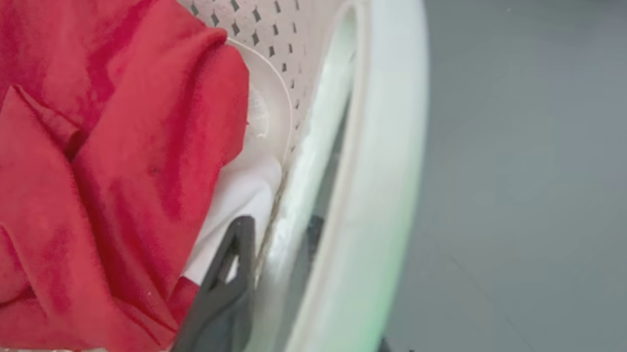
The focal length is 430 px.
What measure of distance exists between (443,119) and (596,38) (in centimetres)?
13.1

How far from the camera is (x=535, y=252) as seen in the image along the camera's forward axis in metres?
0.313

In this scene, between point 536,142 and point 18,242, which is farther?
point 536,142

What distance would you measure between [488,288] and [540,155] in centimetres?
10.4

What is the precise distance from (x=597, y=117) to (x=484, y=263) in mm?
136

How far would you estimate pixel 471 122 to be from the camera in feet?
1.077

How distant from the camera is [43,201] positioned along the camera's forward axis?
18.3cm

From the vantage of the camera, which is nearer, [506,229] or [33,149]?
[33,149]

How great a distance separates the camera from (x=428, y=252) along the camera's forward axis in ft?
1.024

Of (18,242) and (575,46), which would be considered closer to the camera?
(18,242)

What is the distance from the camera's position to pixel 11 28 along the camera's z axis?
0.651 ft

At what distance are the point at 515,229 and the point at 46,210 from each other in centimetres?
29.8

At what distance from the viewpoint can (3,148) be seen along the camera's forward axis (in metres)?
0.182

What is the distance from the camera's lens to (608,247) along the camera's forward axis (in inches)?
12.40

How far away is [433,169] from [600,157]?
0.394ft

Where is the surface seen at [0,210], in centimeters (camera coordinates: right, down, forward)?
(-14.3, 1.5, 17.9)

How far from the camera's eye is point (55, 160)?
0.613 feet

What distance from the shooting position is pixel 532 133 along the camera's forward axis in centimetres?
32.8

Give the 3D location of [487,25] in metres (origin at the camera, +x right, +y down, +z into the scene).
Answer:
(0.128, -0.112, 0.335)

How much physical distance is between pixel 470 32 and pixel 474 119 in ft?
0.218

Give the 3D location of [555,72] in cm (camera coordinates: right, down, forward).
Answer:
(17.8, -7.7, 33.5)
